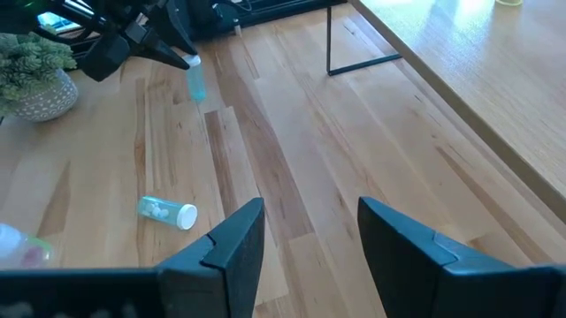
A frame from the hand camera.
Operator: How much approach distance remains between the fingertips and the cap located at 187,212? (Unit: millimetres) Roughly is fine.
Robot: Roughly 170 mm
Operator: Is the cap located at 187,212 sitting left or right of the fingertips?
Robot: Left
Operator: Homework: in the wrist camera image, how far above or below the gripper axis is the cap located at 187,212? (Unit: millimetres) Roughly is fine.
Robot: Down by 105 mm
